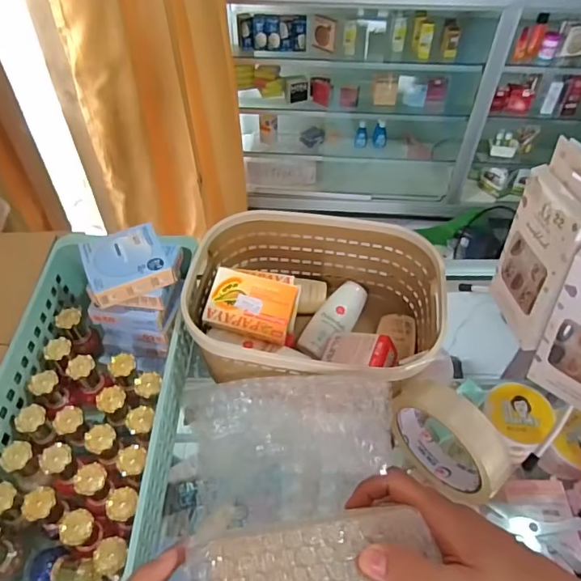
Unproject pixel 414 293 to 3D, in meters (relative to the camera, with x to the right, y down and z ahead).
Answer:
(0.124, 0.003, 0.484)

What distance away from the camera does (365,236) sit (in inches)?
18.53

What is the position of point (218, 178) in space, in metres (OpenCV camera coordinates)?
(-0.216, -0.335, 1.454)

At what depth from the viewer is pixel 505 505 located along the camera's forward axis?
0.574 m

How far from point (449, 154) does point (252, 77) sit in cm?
89.1

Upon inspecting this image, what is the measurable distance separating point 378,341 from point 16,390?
0.994ft

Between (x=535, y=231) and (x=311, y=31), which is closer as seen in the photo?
(x=535, y=231)

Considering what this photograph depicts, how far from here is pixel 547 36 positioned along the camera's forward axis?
1.580m

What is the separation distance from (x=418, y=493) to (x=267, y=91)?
168.7cm

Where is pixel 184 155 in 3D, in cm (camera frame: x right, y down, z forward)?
(-26.2, -33.5, 120.9)

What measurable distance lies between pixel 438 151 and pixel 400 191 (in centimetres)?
31.0

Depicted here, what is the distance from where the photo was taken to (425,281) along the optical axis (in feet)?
1.488

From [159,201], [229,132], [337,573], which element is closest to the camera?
[337,573]

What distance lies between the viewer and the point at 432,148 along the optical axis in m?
2.103

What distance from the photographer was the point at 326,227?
18.74 inches

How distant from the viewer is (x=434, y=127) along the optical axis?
2.073 m

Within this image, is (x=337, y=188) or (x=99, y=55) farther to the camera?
(x=337, y=188)

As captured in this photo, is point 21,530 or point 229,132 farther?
point 229,132

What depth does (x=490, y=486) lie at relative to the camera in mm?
339

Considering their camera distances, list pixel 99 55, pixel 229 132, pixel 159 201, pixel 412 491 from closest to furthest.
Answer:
1. pixel 412 491
2. pixel 99 55
3. pixel 159 201
4. pixel 229 132

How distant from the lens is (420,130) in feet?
6.833

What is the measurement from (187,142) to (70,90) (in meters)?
0.328

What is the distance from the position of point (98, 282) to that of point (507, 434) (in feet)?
1.594
